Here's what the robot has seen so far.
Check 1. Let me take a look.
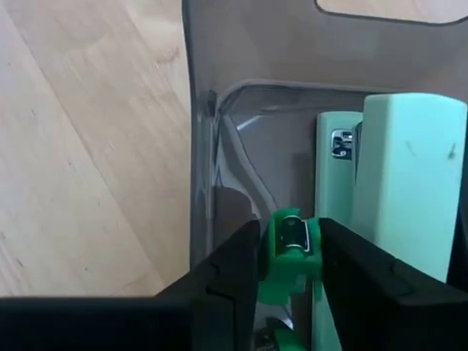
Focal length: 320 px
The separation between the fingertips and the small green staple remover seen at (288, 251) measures 2.0cm.
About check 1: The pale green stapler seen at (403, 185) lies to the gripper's right.
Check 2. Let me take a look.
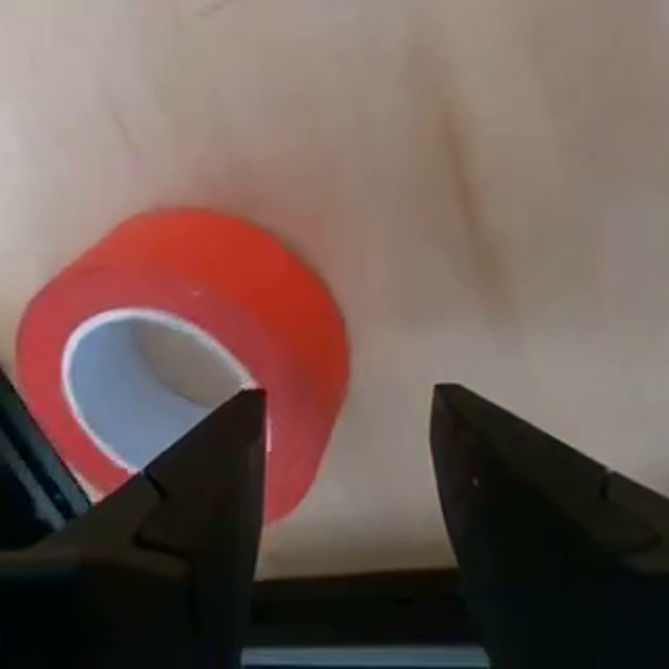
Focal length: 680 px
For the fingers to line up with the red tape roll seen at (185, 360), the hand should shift 3.1cm left.
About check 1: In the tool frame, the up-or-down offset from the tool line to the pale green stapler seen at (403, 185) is 1.9cm up.
